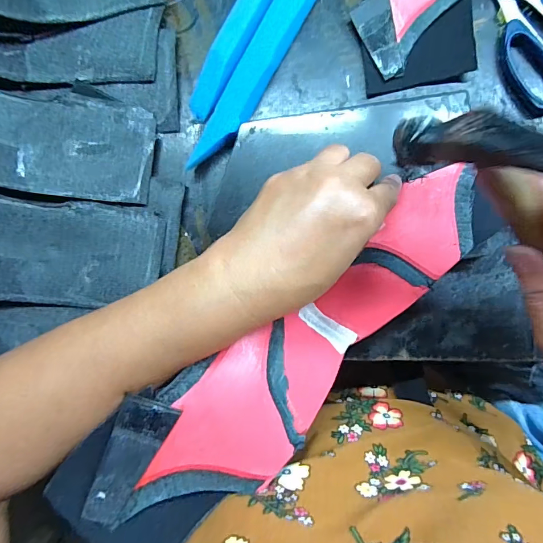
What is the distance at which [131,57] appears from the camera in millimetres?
325

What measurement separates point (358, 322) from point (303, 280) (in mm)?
96

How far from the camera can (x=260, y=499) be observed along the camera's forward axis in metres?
0.216

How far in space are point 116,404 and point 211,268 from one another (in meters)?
0.094

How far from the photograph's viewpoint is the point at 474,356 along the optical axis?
311 mm

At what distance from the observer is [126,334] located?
0.213 metres

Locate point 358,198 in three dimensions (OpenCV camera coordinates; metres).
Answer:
(0.049, -0.041, 0.214)

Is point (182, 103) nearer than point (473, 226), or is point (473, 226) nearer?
point (473, 226)

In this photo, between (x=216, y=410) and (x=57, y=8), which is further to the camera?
(x=57, y=8)

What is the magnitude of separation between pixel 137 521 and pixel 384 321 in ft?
0.661

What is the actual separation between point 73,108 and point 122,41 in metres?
0.071

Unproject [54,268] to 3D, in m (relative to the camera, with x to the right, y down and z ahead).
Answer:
(-0.182, -0.003, 0.328)

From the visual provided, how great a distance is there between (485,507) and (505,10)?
36.0cm

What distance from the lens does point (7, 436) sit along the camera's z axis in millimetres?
206

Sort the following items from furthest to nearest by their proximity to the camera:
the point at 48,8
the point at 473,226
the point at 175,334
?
1. the point at 48,8
2. the point at 473,226
3. the point at 175,334

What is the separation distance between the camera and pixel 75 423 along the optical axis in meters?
0.216

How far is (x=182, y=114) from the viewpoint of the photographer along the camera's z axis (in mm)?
335

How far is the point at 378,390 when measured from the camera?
0.374 metres

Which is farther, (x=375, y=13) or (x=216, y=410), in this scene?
(x=375, y=13)

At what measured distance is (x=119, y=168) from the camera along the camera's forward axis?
326 millimetres

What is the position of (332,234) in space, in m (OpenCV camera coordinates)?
(0.034, -0.021, 0.213)

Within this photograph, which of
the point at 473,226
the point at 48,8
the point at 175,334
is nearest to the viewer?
the point at 175,334

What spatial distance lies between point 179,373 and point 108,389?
0.126 ft
